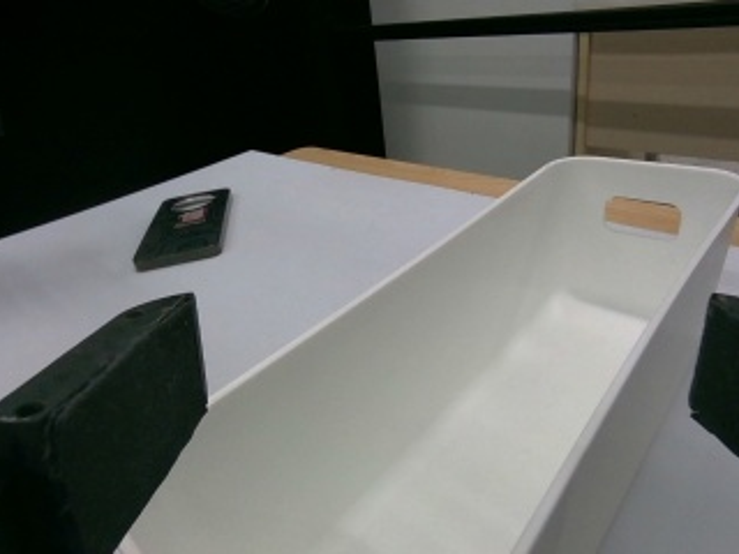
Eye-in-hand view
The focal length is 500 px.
far object pixel (553, 167) vs pixel (643, 109) = pixel (643, 109)
distance camera to pixel (629, 114) (cm) = 133.7
more distant of pixel (640, 26) / pixel (700, 225) = pixel (640, 26)
pixel (458, 409) z distance from camera (cm) = 25.3
